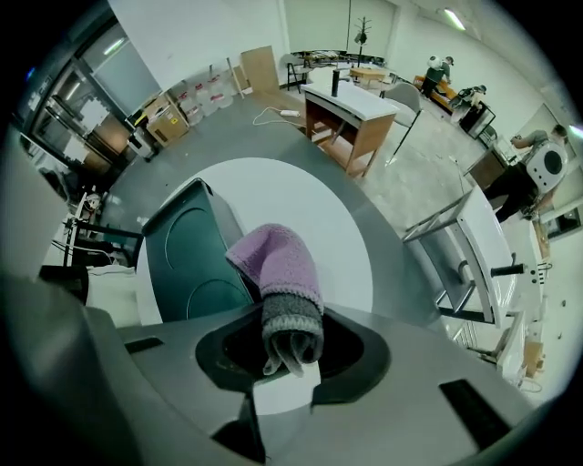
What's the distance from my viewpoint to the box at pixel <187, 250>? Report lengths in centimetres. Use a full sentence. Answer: The distance from the camera to the box at pixel <187, 250> is 14.0 cm.
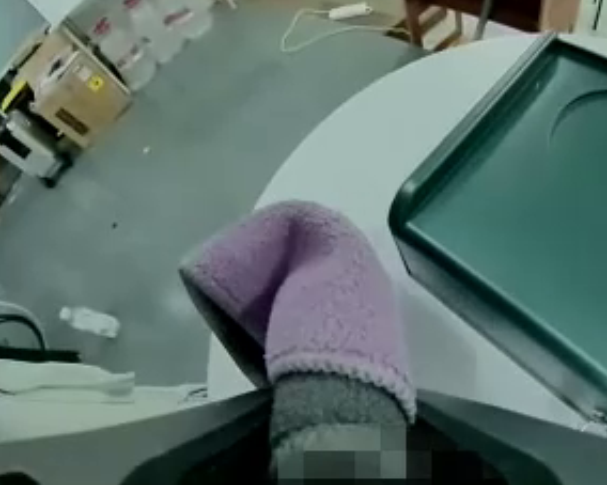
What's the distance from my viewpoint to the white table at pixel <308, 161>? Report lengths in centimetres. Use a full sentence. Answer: The distance from the camera to the white table at pixel <308, 161> is 25.8 cm.
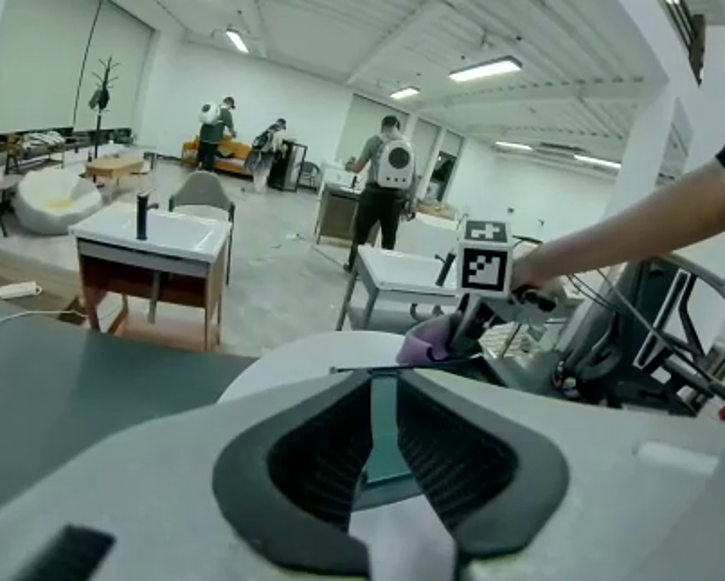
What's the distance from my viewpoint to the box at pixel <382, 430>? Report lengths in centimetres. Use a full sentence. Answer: The distance from the camera to the box at pixel <382, 430> is 28.1 cm.
